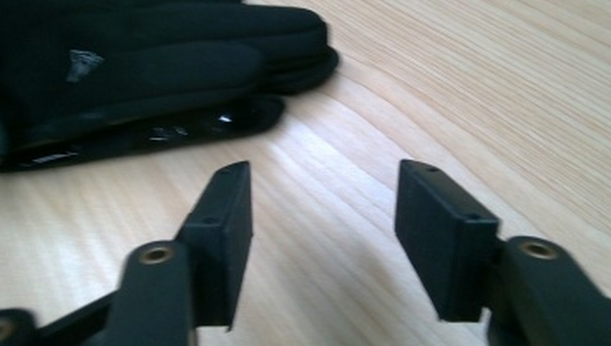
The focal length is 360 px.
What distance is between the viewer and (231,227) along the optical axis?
7.2 centimetres

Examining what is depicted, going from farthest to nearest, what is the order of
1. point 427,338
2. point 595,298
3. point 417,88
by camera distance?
point 417,88, point 427,338, point 595,298

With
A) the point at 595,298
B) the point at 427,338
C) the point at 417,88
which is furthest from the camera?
the point at 417,88

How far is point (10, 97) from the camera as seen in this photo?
0.14 m

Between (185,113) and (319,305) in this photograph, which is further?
(185,113)

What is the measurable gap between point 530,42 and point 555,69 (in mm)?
18

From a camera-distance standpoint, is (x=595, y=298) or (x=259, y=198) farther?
(x=259, y=198)

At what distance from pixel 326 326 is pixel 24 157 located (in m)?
0.13

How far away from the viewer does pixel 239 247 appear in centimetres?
8.0

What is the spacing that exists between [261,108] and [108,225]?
0.244ft

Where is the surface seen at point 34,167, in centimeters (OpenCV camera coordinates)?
(-11.0, -0.2, 14.3)

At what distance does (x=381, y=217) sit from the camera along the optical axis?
0.13 metres

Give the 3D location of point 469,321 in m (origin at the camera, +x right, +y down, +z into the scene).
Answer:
(0.034, 0.031, 0.078)

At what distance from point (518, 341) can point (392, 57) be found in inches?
5.29

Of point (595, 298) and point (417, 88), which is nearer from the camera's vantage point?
point (595, 298)

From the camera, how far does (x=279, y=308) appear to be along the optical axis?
4.62 inches

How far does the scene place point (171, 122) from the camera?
14.6 cm

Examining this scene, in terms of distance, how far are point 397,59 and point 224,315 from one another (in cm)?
14.0

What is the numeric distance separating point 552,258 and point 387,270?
0.06 metres

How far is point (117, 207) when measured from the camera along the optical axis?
0.14 metres

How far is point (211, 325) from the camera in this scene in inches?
2.86

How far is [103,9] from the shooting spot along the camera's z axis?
150 mm

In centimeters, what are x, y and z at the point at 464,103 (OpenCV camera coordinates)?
(6.8, -2.9, 15.5)
